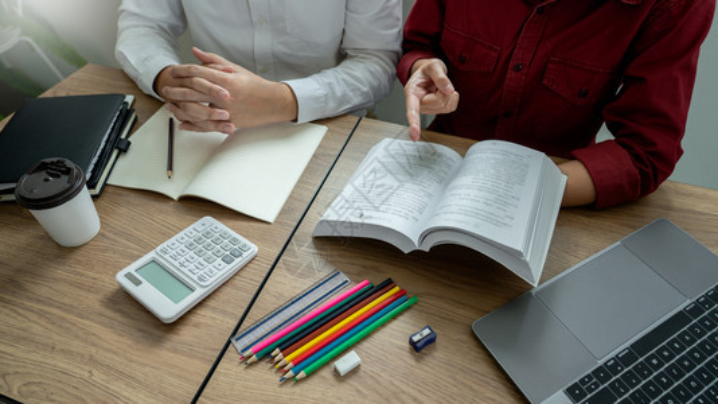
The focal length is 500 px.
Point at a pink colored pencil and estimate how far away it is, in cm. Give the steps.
Pixel: (303, 321)
Edge pixels: (245, 362), (367, 279)
Size in pixels = √((367 − 245)² + (362 − 279)²) = 148 px
True size ≈ 15.8 cm
Depth = focal length × true size ÷ size in pixels = 500 × 15.8 ÷ 148 = 53.4 cm
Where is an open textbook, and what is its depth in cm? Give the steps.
Pixel: (453, 201)
Edge pixels: (338, 195), (558, 206)
Size in pixels = √((558 − 338)² + (206 − 195)²) = 220 px
True size ≈ 27.3 cm
Depth = focal length × true size ÷ size in pixels = 500 × 27.3 ÷ 220 = 62.0 cm
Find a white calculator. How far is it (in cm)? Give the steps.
Pixel: (186, 268)
Edge pixels: (133, 296), (244, 237)
Size in pixels = √((244 − 133)² + (296 − 237)²) = 126 px
True size ≈ 15.1 cm
Depth = focal length × true size ÷ size in pixels = 500 × 15.1 ÷ 126 = 59.9 cm
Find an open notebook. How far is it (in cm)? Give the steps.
Pixel: (221, 164)
Edge pixels: (116, 164), (307, 162)
Size in pixels = √((307 − 116)² + (164 − 162)²) = 191 px
True size ≈ 28.3 cm
Depth = focal length × true size ÷ size in pixels = 500 × 28.3 ÷ 191 = 74.1 cm
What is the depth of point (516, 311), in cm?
56.6
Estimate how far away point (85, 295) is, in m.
0.592
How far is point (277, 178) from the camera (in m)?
0.718
